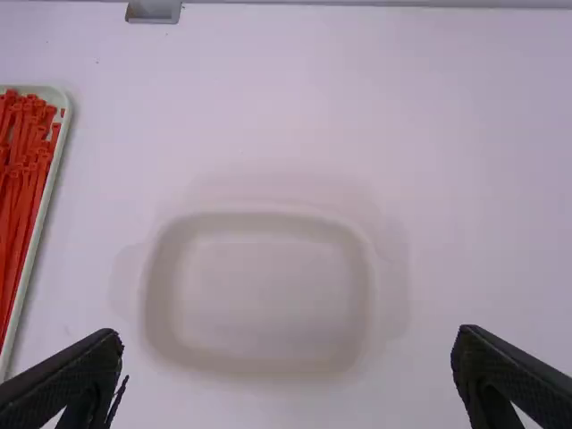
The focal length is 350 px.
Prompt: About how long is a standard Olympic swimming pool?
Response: An Olympic swimming pool is 50 metres long.

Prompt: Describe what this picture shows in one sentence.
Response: A pale empty tray sits on a white surface between two black gripper fingers, with another tray holding thin red strips at the left edge.

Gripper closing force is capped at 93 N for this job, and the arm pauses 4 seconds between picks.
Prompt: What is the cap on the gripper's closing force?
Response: 93 N

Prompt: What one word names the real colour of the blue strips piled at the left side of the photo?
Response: Red

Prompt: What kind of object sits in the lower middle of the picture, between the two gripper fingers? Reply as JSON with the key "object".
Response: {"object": "empty tray"}

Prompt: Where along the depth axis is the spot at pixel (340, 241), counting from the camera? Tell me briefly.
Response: Close to 30.8 centimetres.

